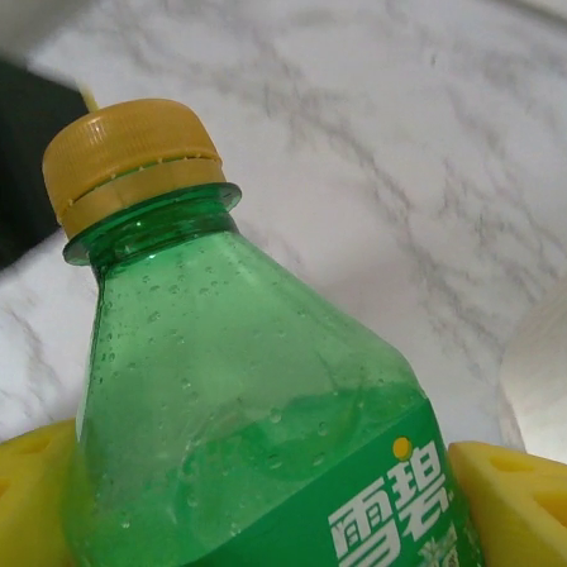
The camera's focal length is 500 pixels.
In relation to the green bottle, is the yellow cap at column 132, row 152 right or left in the image?

left

For moving the green bottle to the yellow cap at column 132, row 152, state the direction in the image: up or down.

up

